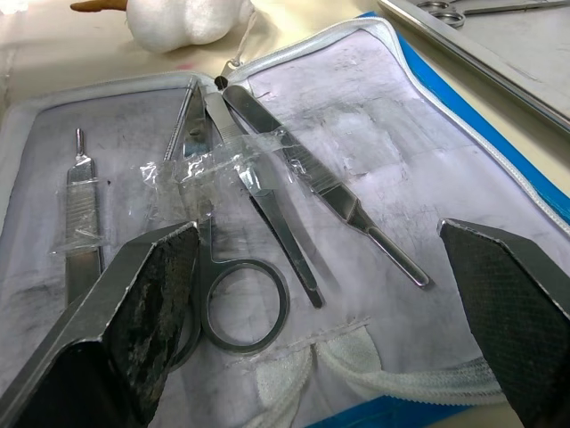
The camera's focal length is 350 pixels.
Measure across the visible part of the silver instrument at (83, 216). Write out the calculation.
True size ≈ 1.1 cm
Endpoints: (66, 216), (97, 216)
Size in the image = 97 − 66 = 31 px
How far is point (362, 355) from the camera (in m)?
0.081
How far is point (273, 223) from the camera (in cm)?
10.6
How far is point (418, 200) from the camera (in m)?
0.109
